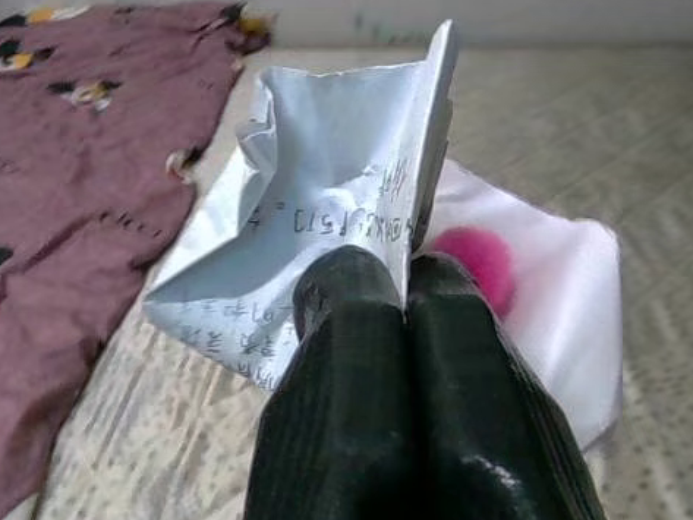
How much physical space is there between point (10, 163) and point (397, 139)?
0.947 meters

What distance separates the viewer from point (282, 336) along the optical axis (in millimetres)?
131

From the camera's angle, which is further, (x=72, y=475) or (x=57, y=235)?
(x=57, y=235)

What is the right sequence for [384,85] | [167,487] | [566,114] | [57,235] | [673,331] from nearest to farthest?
[384,85], [167,487], [673,331], [57,235], [566,114]

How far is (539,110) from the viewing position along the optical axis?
40.95 inches

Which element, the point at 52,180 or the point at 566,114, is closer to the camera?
the point at 52,180

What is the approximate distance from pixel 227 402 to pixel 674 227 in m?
0.599

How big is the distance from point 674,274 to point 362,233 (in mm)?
689

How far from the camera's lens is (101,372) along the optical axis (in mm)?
603

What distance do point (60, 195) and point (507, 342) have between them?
0.864 m

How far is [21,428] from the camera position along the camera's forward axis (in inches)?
20.17

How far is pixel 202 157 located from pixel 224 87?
0.256 metres

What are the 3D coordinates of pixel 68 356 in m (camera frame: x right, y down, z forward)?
(-0.271, 0.094, 0.582)

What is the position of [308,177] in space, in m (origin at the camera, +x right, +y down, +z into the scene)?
(-0.008, -0.018, 0.130)

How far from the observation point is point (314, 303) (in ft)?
0.291

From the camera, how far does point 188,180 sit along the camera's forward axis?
86.1cm

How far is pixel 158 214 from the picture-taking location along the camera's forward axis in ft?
2.614

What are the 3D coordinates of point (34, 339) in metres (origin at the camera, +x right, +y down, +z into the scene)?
(-0.313, 0.079, 0.598)

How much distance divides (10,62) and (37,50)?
56mm

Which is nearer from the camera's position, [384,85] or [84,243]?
[384,85]

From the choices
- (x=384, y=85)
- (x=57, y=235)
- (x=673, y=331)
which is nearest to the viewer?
(x=384, y=85)

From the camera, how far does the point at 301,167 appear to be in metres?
0.130

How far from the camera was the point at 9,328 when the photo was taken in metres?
0.618
